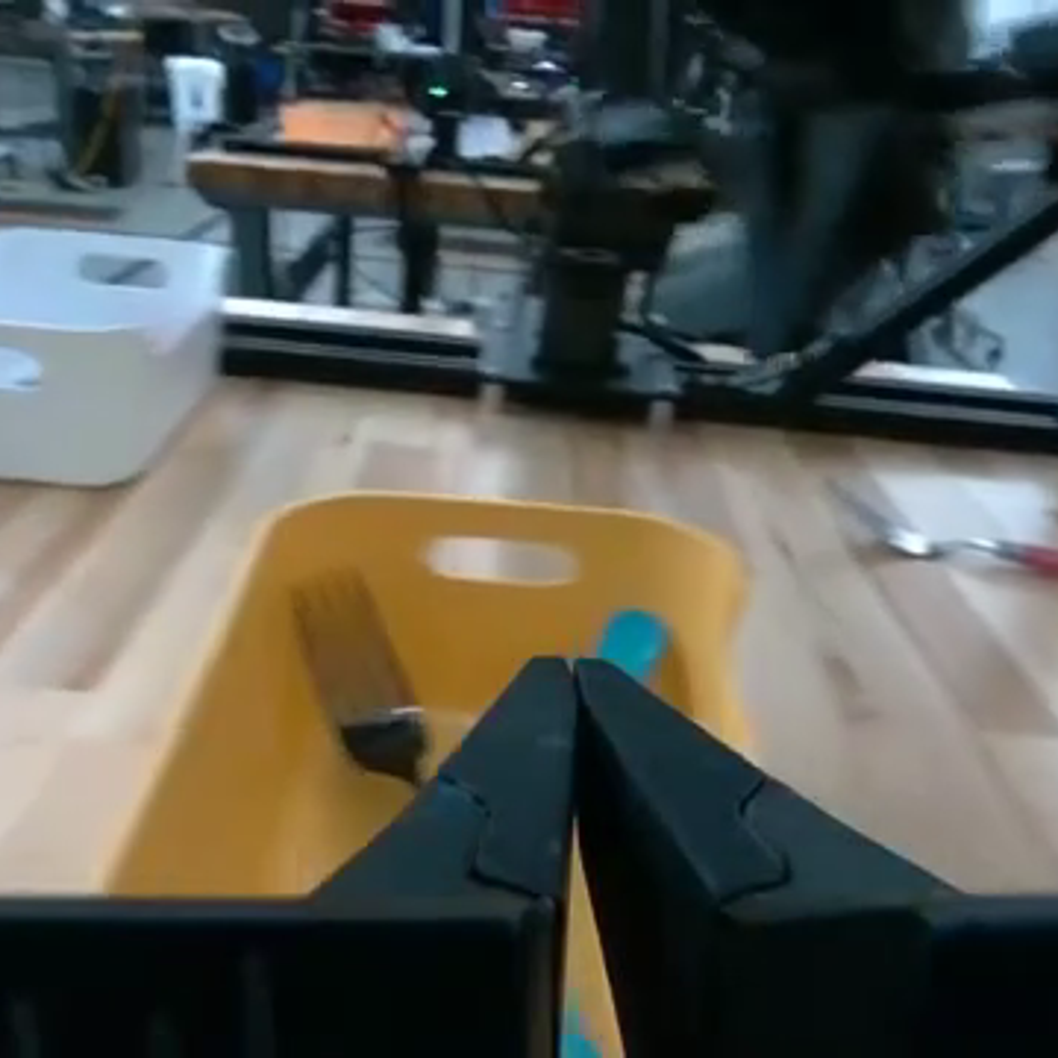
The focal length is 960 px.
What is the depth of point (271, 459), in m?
0.51
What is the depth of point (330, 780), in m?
0.30
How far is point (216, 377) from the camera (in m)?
0.61
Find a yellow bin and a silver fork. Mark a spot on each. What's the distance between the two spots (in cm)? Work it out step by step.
Yellow bin: at (260, 812), depth ≈ 25.6 cm
Silver fork: at (357, 674), depth ≈ 29.9 cm
Difference across the image ≈ 3.7 cm
Depth difference = 29.9 - 25.6 = 4.3 cm
Distance = sqrt(difference across the image^2 + depth difference^2) = sqrt(3.7^2 + 4.3^2) = 5.7 cm
